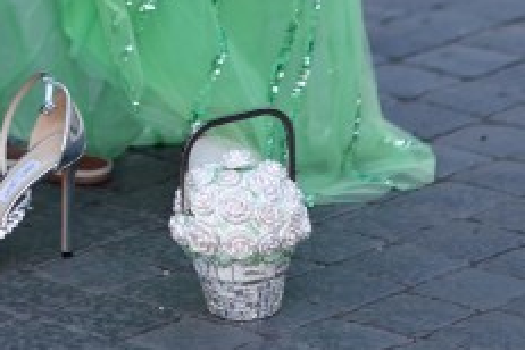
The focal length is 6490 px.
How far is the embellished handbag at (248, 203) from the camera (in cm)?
720.8
